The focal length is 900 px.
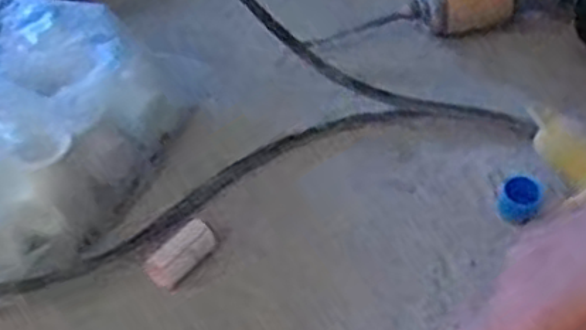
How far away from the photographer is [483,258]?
0.53m

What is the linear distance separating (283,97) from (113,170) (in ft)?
0.45

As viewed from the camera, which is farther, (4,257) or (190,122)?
(190,122)

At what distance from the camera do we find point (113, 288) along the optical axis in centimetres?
48.7

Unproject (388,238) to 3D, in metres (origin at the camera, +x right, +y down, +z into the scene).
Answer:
(0.057, 0.044, 0.537)

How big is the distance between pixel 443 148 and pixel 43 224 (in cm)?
25.6

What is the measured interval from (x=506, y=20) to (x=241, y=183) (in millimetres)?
240

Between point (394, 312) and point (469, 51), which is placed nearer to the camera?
point (394, 312)

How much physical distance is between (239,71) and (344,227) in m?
0.14

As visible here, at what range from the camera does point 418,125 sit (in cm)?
59.5

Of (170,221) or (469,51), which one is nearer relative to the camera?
(170,221)

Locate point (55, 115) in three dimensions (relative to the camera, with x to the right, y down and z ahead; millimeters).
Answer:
(-133, -27, 508)

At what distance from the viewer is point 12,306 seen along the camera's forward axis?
469mm

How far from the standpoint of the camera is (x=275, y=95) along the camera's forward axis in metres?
0.60

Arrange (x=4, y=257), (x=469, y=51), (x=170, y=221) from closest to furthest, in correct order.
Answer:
(x=4, y=257), (x=170, y=221), (x=469, y=51)

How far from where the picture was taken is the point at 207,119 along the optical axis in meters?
0.57

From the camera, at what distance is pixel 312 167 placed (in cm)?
57.1

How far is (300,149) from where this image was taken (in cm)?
57.8

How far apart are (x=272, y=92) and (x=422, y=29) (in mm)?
126

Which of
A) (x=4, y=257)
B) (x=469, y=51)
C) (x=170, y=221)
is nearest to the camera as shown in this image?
(x=4, y=257)

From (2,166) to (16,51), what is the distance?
102 mm

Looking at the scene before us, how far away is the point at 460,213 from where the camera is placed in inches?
21.69

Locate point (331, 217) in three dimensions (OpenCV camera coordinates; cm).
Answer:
(2.4, 3.2, 54.3)
